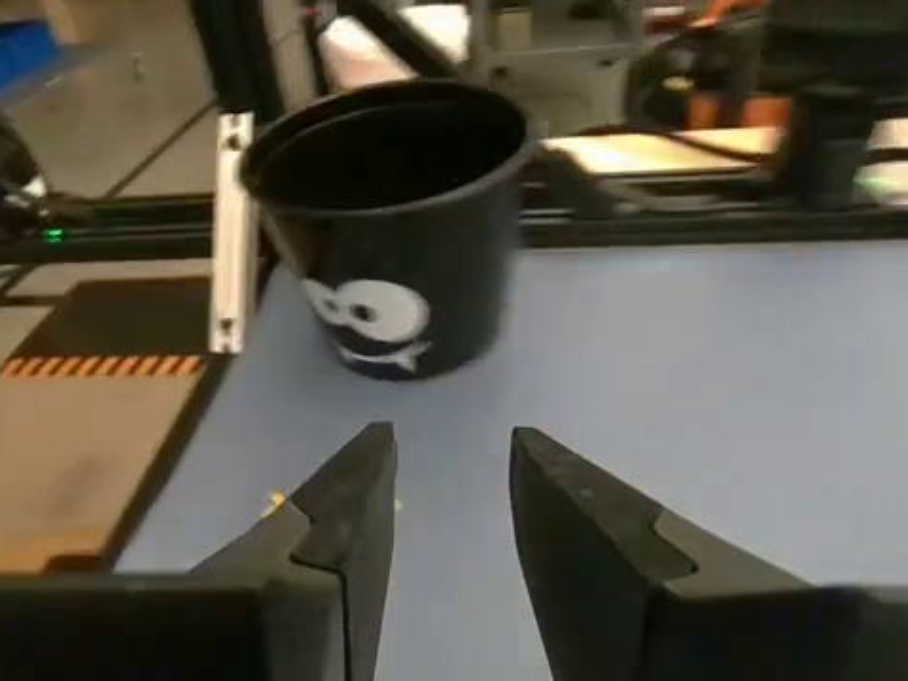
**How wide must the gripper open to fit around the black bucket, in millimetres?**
111mm

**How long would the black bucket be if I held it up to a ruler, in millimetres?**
168mm

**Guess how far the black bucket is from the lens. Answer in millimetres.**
259mm

